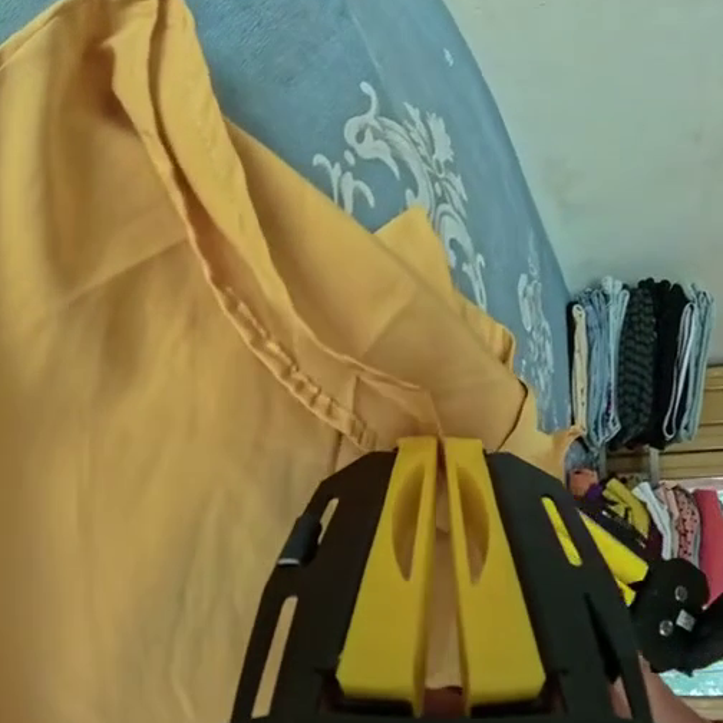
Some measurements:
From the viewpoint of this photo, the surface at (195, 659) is 11 cm away.
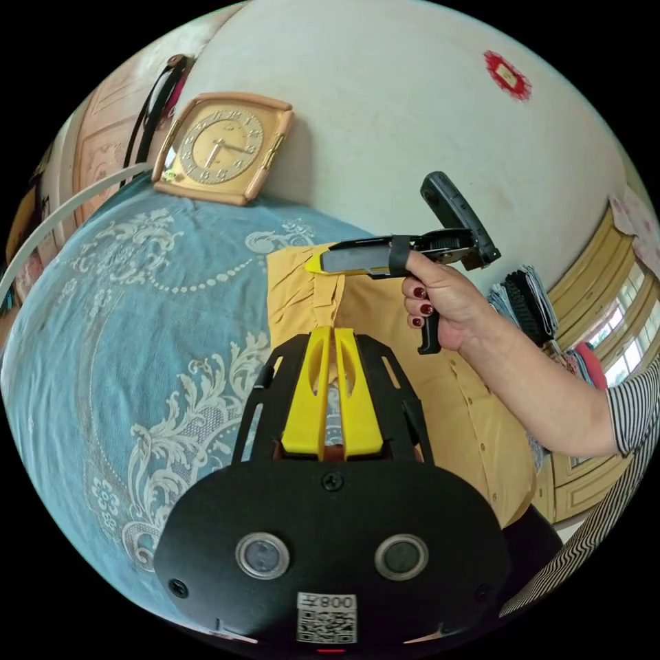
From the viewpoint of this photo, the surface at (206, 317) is 24 cm away.
